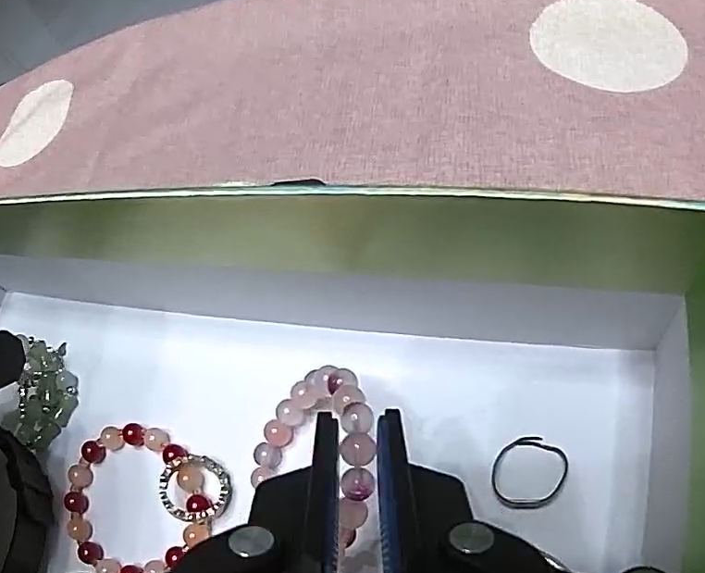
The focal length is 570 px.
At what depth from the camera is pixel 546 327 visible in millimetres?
149

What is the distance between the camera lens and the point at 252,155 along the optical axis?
23.3 cm

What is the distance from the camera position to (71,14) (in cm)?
139.5

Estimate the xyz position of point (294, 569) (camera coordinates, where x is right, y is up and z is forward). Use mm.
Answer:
(-9, -41, 76)

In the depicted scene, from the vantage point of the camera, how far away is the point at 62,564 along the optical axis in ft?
0.540

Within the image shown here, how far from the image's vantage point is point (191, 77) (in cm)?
27.3

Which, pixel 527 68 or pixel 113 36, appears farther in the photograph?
pixel 113 36

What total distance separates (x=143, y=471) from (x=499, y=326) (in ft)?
0.407

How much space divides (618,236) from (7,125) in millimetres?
362

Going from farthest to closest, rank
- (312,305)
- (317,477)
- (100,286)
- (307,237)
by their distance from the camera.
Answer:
1. (100,286)
2. (312,305)
3. (307,237)
4. (317,477)

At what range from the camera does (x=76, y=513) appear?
172mm

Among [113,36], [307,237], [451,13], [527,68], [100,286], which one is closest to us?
[307,237]

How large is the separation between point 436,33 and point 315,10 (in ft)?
0.227

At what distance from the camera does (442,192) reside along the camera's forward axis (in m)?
0.108

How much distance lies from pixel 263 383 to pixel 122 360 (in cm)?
6.0

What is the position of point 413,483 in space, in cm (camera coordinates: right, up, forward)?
(1.0, -3.4, 9.5)

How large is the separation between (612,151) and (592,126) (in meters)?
0.014

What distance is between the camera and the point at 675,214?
9.5 centimetres

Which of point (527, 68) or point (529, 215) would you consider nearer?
point (529, 215)

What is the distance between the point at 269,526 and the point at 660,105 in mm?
204

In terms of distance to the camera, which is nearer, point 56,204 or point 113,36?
point 56,204

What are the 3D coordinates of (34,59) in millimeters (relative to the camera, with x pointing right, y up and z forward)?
(-889, 630, 1321)

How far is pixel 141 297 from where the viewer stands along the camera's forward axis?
0.638 feet
